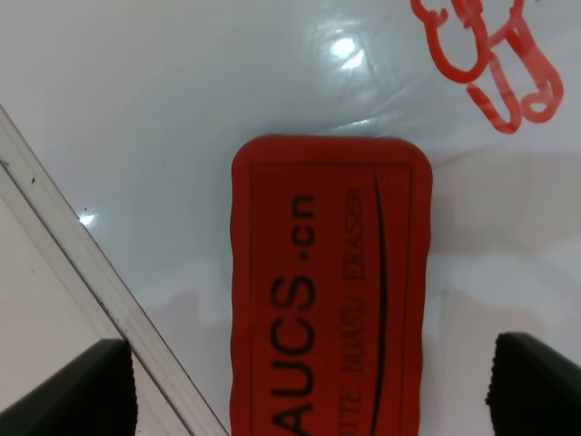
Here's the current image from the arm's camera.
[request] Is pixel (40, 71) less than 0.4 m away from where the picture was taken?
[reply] yes
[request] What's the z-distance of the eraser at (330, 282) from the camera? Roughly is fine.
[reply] roughly 0.16 m
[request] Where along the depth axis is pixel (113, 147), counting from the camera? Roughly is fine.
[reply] roughly 0.18 m
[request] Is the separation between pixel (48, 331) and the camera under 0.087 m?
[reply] no
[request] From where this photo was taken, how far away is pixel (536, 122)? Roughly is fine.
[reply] roughly 0.17 m
